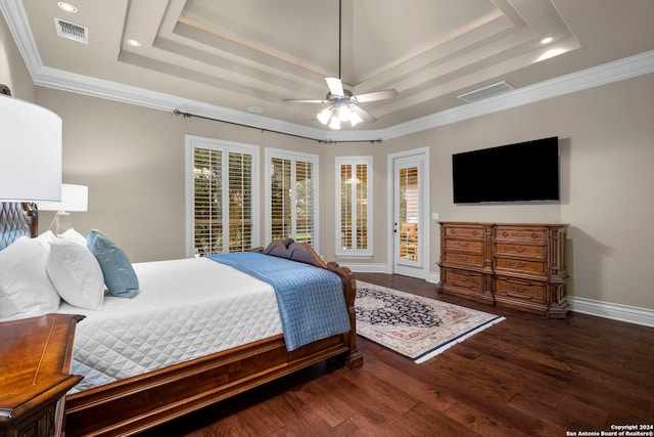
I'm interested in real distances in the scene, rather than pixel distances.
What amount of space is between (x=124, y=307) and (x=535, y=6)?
384cm

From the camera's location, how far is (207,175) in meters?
4.61

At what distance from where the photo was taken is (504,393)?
2072 mm

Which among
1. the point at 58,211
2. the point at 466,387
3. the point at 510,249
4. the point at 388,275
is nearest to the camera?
the point at 466,387

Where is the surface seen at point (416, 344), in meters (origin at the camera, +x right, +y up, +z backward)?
(0.82, -1.16, -2.78)

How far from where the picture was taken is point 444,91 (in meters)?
4.14

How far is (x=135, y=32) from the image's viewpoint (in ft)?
9.48

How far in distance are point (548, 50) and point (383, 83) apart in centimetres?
186

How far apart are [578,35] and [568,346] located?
2890 millimetres

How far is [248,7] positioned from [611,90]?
160 inches

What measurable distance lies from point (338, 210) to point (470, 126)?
2.72 m

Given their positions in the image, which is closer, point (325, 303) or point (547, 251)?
point (325, 303)

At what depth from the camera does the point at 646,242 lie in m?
3.22

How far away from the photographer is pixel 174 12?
2.72 metres

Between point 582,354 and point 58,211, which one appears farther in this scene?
point 58,211

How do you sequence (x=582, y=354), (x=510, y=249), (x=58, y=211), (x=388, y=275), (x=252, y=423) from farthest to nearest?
(x=388, y=275)
(x=510, y=249)
(x=58, y=211)
(x=582, y=354)
(x=252, y=423)

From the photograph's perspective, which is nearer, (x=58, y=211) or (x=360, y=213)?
(x=58, y=211)

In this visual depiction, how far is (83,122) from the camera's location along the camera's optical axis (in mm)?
3662

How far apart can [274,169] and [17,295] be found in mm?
4201

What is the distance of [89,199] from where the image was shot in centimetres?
372

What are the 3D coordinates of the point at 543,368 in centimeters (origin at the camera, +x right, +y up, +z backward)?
(169, -118, -237)

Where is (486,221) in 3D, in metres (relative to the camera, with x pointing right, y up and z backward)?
(2.36, -0.05, -4.45)

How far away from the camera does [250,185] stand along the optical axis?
5.05 m
